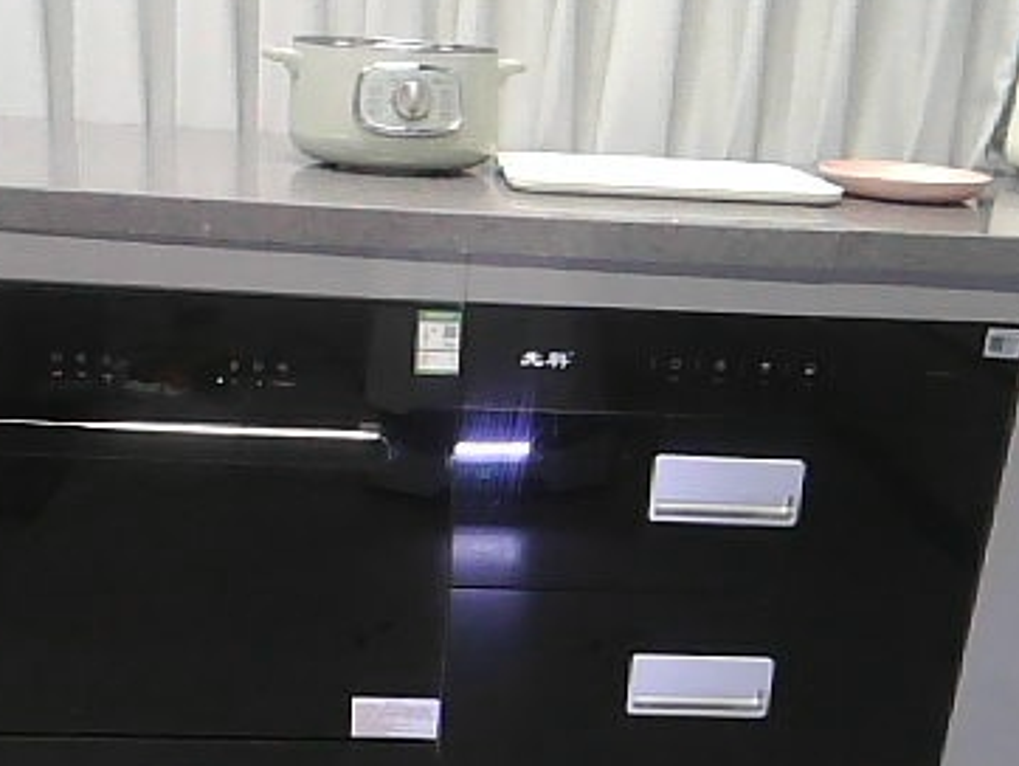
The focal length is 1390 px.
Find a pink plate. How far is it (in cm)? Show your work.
Location: (907, 181)
Edges: (822, 176), (982, 186)
Apparent size = sqrt((982 - 822)^2 + (186 - 176)^2) = 160 px
True size ≈ 17.8 cm
Distance = focal length * true size / apparent size = 1390 * 17.8 / 160 = 154.6 cm
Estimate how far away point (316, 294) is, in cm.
138.7
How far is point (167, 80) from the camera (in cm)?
191.4
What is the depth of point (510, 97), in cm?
195.0
